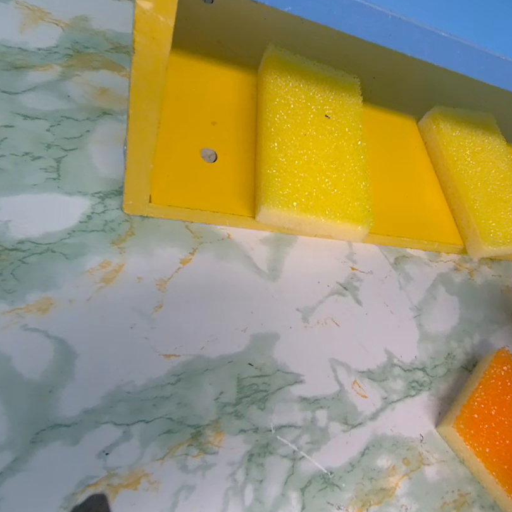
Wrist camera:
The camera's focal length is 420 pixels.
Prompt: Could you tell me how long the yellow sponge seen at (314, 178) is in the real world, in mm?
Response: ~116 millimetres.

